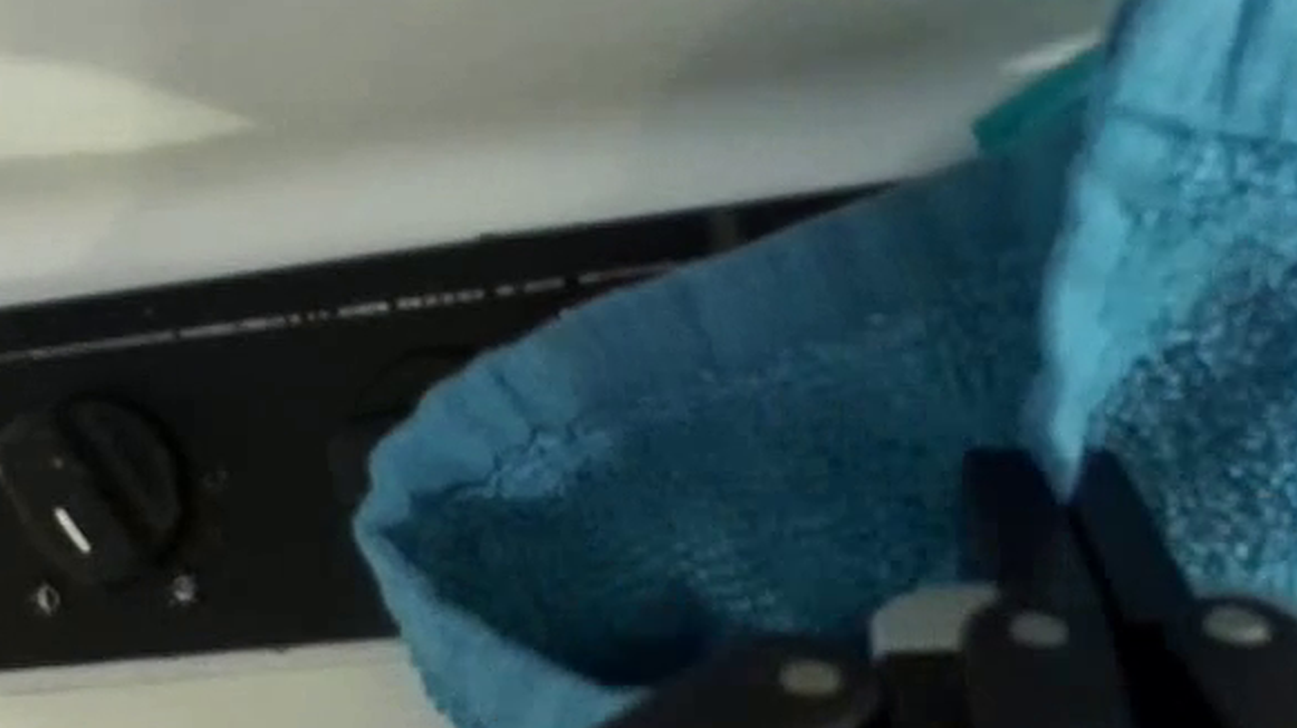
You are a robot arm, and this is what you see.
### If the image were flipped top to bottom before planning, on which side, right or left, would the black knob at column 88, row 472 appear?
left

### Is the horizontal gap from the black knob to the right edge bigger than half the image width?
yes

